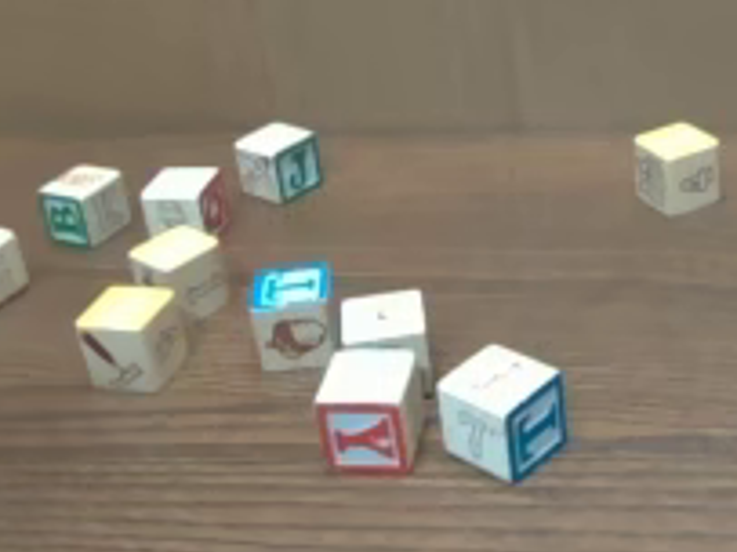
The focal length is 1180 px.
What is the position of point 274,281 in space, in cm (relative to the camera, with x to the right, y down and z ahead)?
(-3.7, 0.1, 47.4)

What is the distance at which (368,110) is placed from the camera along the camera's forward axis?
26.64 inches

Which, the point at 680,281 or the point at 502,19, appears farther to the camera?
the point at 502,19

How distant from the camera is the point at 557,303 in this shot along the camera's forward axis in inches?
19.26

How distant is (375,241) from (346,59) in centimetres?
15.1

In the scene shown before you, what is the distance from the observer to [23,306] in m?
0.556

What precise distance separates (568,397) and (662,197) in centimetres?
14.8

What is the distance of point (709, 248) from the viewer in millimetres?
506

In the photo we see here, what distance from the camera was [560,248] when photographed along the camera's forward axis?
1.724 ft

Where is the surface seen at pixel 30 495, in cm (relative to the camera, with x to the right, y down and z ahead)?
(-11.9, 7.7, 43.1)

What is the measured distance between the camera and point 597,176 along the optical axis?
58.7 centimetres

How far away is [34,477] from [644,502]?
217 millimetres

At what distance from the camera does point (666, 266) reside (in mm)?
499

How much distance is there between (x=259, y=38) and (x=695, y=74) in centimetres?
24.8

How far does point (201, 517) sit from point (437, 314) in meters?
0.139

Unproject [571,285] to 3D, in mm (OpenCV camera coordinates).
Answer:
(87, 3, 499)

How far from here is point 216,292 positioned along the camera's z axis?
0.519 meters

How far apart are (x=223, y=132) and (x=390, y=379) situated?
1.147 ft

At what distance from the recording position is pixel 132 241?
1.951 ft
